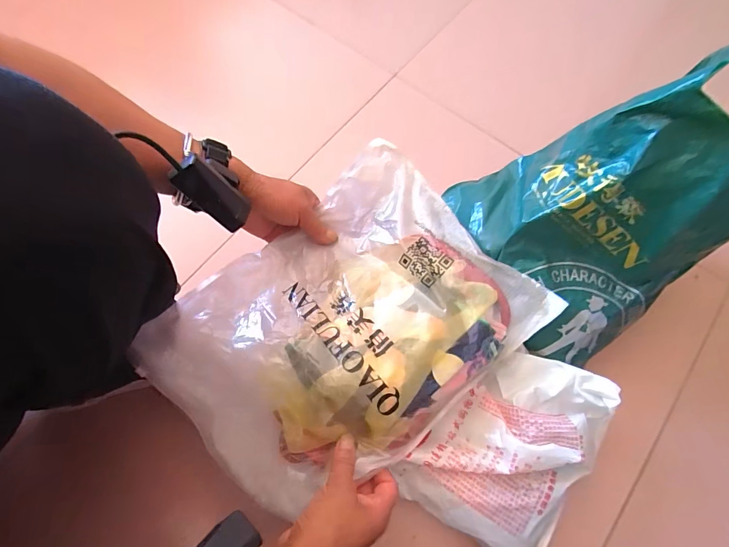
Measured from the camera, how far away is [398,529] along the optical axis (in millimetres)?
439

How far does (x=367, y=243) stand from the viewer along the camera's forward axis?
1.455 feet

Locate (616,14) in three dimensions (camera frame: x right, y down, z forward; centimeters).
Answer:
(73.6, -75.7, 111.7)

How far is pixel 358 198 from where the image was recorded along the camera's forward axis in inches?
17.63

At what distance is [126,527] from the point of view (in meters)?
0.485

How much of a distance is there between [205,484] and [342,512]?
1.036 feet

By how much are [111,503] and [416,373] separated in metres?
0.441

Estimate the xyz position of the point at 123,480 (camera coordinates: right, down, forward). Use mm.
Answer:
(-319, 273, 505)

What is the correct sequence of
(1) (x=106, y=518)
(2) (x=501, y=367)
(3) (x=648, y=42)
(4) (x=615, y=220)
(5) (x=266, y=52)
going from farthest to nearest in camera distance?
(3) (x=648, y=42) → (5) (x=266, y=52) → (1) (x=106, y=518) → (2) (x=501, y=367) → (4) (x=615, y=220)

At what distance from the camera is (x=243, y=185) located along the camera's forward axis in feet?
1.246

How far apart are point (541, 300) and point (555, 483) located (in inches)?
7.48

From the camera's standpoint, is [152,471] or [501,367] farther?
[152,471]

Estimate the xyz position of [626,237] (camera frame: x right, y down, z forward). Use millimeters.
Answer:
(273, -37, 397)

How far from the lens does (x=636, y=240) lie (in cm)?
39.0

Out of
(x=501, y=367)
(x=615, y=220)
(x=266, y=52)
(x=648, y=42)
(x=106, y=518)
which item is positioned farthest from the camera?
(x=648, y=42)

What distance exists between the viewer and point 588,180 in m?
0.377

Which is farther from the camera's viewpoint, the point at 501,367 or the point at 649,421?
the point at 649,421

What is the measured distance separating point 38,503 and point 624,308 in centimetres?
71.9

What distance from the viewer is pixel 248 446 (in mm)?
398

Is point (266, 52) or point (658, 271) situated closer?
point (658, 271)

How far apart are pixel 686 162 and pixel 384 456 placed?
0.385 meters

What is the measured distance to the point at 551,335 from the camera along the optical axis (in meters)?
0.426

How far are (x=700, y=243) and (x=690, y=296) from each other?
0.632 feet
